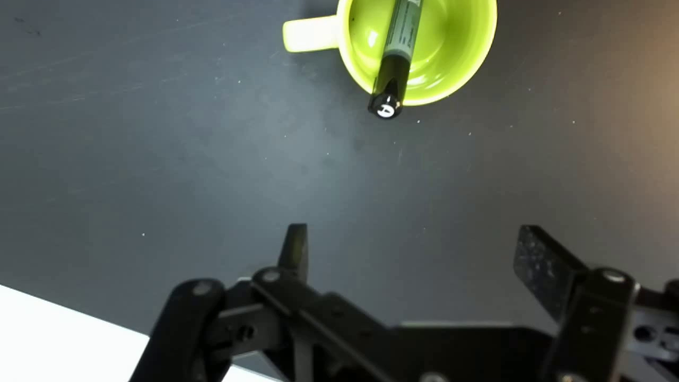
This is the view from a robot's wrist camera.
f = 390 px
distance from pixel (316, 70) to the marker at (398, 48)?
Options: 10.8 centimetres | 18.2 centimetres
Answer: 10.8 centimetres
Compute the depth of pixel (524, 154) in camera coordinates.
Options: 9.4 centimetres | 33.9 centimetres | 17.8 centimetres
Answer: 33.9 centimetres
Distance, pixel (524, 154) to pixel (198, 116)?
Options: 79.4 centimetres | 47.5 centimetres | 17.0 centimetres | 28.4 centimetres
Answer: 28.4 centimetres
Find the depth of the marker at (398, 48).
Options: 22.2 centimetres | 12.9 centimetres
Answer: 22.2 centimetres
